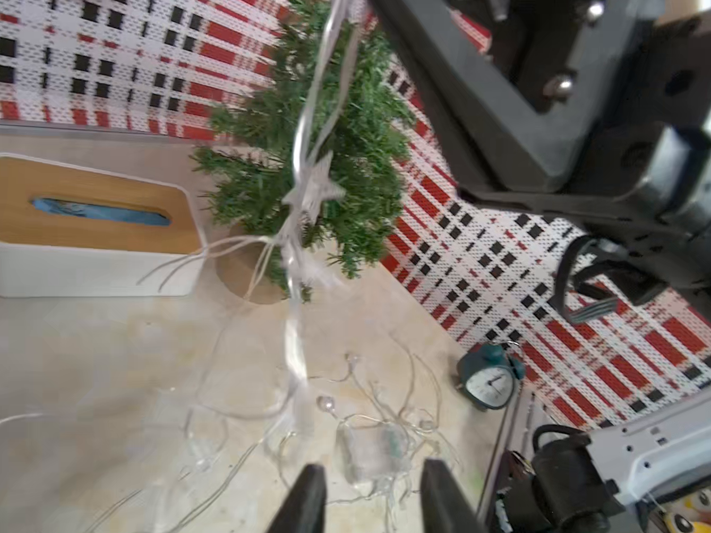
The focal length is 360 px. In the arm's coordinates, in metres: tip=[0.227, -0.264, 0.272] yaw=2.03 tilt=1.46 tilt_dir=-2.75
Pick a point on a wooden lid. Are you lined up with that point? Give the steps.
Wooden lid: pixel (23, 180)
Spot straight below the gripper: below the image
Offset right in the image ≈ -0.267 m
Offset up in the image ≈ 0.275 m
Image right, in the arm's axes = (cos(yaw), sin(yaw)) = (cos(2.03), sin(2.03)) = (-0.443, 0.896)
Image up, in the arm's axes = (-sin(yaw), cos(yaw)) = (-0.896, -0.443)
Move = offset right * image right + offset up * image up = -0.267 * (-0.443, 0.896) + 0.275 * (-0.896, -0.443) = (-0.128, -0.361) m
Goal = tip + move = (0.227, -0.264) + (-0.128, -0.361) = (0.099, -0.625) m
Length of the move = sqrt((-0.128)^2 + (-0.361)^2) = 0.383 m
Lined up (within 0.02 m)? 0.383 >= 0.02, so no
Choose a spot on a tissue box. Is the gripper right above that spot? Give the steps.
Tissue box: pixel (76, 229)
Spot straight below the gripper: below the image
Offset right in the image ≈ -0.205 m
Offset up in the image ≈ 0.249 m
Image right, in the arm's axes = (cos(yaw), sin(yaw)) = (cos(2.03), sin(2.03)) = (-0.443, 0.896)
Image up, in the arm's axes = (-sin(yaw), cos(yaw)) = (-0.896, -0.443)
Move = offset right * image right + offset up * image up = -0.205 * (-0.443, 0.896) + 0.249 * (-0.896, -0.443) = (-0.132, -0.294) m
Goal = tip + move = (0.227, -0.264) + (-0.132, -0.294) = (0.095, -0.558) m
Length of the move = sqrt((-0.132)^2 + (-0.294)^2) = 0.322 m
Lined up (within 0.02 m)? 0.322 >= 0.02, so no
